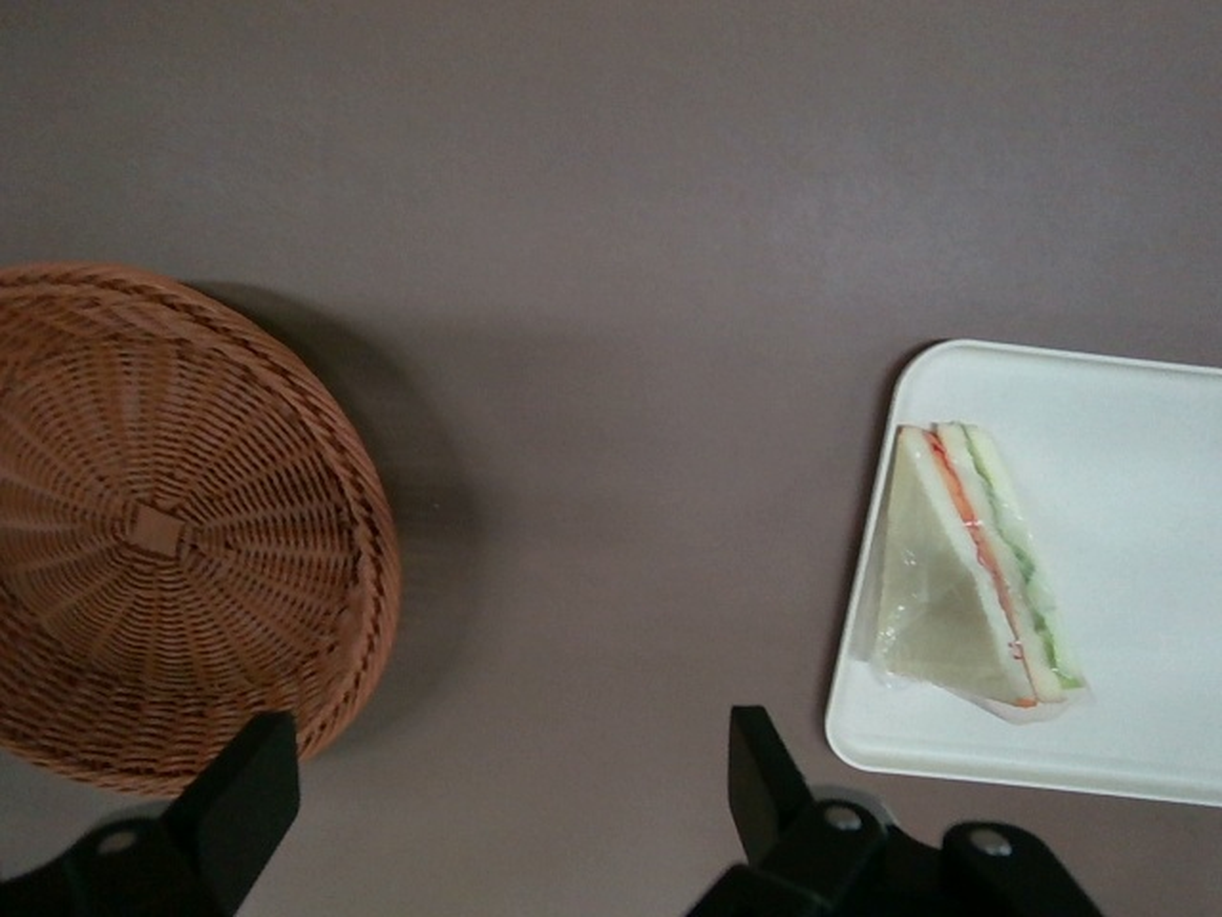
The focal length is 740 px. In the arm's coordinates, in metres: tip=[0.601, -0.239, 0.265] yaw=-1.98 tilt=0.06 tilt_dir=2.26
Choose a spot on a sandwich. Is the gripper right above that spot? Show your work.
Sandwich: at (974, 575)
Spot straight below the gripper: (604, 458)
Gap right in the picture ≈ 0.185 m
Gap up in the picture ≈ -0.047 m
Picture right, in the arm's axes = (cos(yaw), sin(yaw)) = (cos(-1.98), sin(-1.98)) = (-0.398, -0.917)
Picture up, in the arm's axes = (-sin(yaw), cos(yaw)) = (0.917, -0.398)
Move = gap right × picture right + gap up × picture up = 0.185 × (-0.398, -0.917) + (-0.047) × (0.917, -0.398) = (-0.117, -0.151) m
Goal = tip + move = (0.601, -0.239) + (-0.117, -0.151) = (0.484, -0.390) m
Length of the move = √((-0.117)² + (-0.151)²) = 0.191 m
Lined up (within 0.02 m)? 0.191 ≥ 0.02, so no
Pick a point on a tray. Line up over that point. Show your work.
Tray: at (1137, 442)
Spot straight below the gripper: (604, 458)
Gap right in the picture ≈ 0.296 m
Gap up in the picture ≈ 0.008 m
Picture right, in the arm's axes = (cos(yaw), sin(yaw)) = (cos(-1.98), sin(-1.98)) = (-0.398, -0.917)
Picture up, in the arm's axes = (-sin(yaw), cos(yaw)) = (0.917, -0.398)
Move = gap right × picture right + gap up × picture up = 0.296 × (-0.398, -0.917) + 0.008 × (0.917, -0.398) = (-0.110, -0.275) m
Goal = tip + move = (0.601, -0.239) + (-0.110, -0.275) = (0.491, -0.514) m
Length of the move = √((-0.110)² + (-0.275)²) = 0.296 m
Lined up to begin with (within 0.02 m)? 0.296 ≥ 0.02, so no
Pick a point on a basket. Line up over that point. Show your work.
Basket: at (170, 516)
Spot straight below the gripper: (604, 458)
Gap right in the picture ≈ -0.242 m
Gap up in the picture ≈ -0.028 m
Picture right, in the arm's axes = (cos(yaw), sin(yaw)) = (cos(-1.98), sin(-1.98)) = (-0.398, -0.917)
Picture up, in the arm's axes = (-sin(yaw), cos(yaw)) = (0.917, -0.398)
Move = gap right × picture right + gap up × picture up = -0.242 × (-0.398, -0.917) + (-0.028) × (0.917, -0.398) = (0.071, 0.233) m
Goal = tip + move = (0.601, -0.239) + (0.071, 0.233) = (0.672, -0.006) m
Length of the move = √(0.071² + 0.233²) = 0.244 m
Lined up to begin with (within 0.02 m)? 0.244 ≥ 0.02, so no
